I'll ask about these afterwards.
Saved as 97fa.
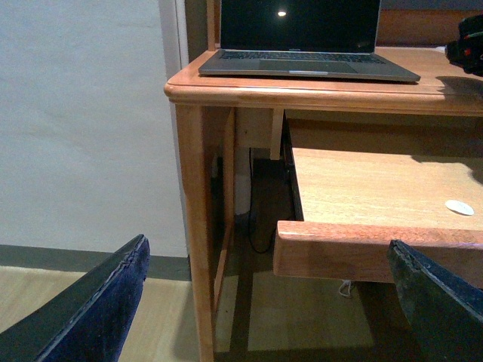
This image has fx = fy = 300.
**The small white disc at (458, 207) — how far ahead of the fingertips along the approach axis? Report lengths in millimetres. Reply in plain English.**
The small white disc at (458, 207): 167 mm.

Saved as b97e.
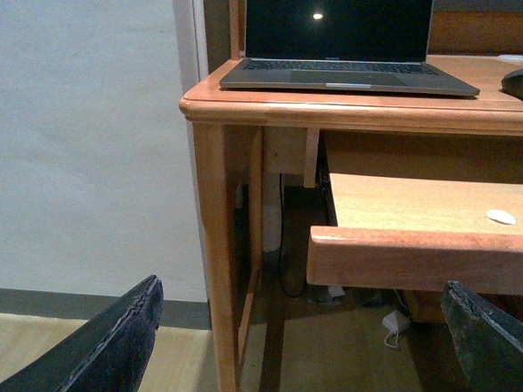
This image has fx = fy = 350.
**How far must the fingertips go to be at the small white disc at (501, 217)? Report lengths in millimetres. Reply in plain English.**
approx 313 mm

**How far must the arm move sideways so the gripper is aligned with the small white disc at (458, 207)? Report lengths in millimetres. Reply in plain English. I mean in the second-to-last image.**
Maybe 206 mm right.

